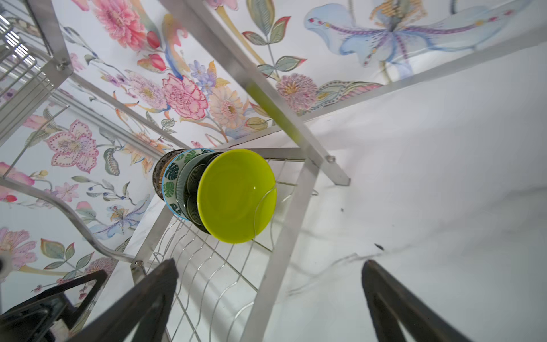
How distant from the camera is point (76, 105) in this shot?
674 millimetres

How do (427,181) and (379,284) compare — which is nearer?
(379,284)

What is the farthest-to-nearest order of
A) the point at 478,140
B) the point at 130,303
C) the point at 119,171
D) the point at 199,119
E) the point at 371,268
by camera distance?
the point at 119,171 → the point at 199,119 → the point at 478,140 → the point at 371,268 → the point at 130,303

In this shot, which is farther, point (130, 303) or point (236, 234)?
point (236, 234)

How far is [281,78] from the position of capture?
37.5cm

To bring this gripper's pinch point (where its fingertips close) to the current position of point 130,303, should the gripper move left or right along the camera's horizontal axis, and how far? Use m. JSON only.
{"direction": "left", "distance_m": 0.049}

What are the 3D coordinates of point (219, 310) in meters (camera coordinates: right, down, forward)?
(-0.071, 0.202, 0.283)

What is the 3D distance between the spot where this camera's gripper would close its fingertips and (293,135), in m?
0.129

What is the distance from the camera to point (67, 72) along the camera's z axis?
0.337m

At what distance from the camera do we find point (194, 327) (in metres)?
0.300

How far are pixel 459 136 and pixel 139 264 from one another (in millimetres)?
552

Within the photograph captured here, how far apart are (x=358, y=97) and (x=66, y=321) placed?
0.549 meters

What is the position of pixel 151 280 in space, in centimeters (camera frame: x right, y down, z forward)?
(-4.8, 4.4, 7.9)

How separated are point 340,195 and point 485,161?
0.130m

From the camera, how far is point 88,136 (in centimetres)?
70.9

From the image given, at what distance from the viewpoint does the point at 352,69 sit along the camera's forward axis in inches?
12.70

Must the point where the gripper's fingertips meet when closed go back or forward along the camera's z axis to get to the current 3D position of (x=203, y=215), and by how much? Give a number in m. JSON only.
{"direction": "forward", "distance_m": 0.120}

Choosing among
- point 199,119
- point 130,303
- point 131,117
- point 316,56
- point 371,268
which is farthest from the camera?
point 131,117

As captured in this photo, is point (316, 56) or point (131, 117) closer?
point (316, 56)

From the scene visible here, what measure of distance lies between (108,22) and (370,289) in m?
0.564

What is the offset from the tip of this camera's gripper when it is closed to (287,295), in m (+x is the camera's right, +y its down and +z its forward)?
(0.023, 0.095, 0.131)

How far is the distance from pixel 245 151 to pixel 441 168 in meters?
0.210

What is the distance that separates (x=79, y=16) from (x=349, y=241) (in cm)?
61.9

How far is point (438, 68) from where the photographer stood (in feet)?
0.843

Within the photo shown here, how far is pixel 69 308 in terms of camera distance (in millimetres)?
286

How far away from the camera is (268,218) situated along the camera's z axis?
0.874 ft

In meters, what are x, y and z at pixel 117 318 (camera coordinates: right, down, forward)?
(-0.048, 0.047, 0.062)
